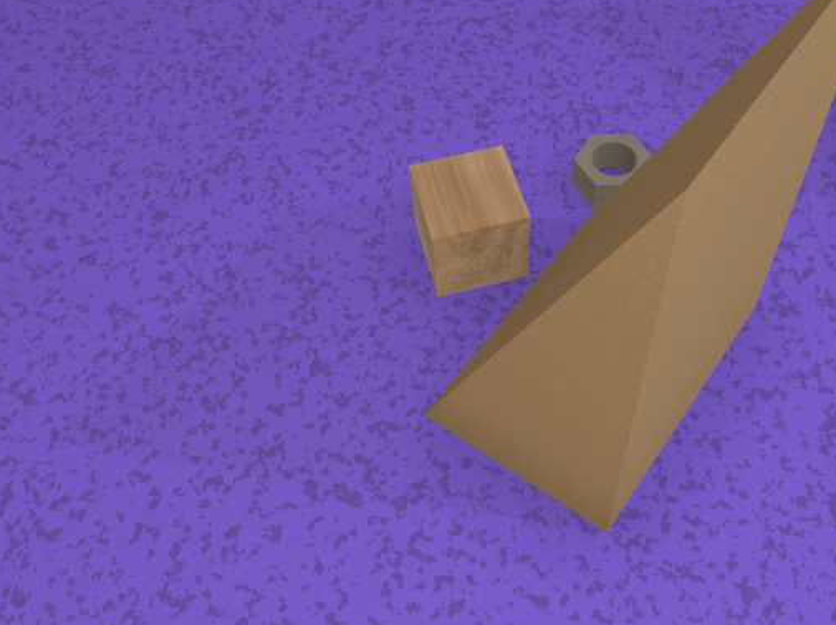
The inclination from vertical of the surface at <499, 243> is 0°.
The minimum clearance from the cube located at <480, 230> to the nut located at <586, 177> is 36mm.
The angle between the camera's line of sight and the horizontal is 56°.
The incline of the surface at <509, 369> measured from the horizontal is 90°.
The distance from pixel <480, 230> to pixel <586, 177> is 73mm.
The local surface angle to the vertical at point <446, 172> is 90°.
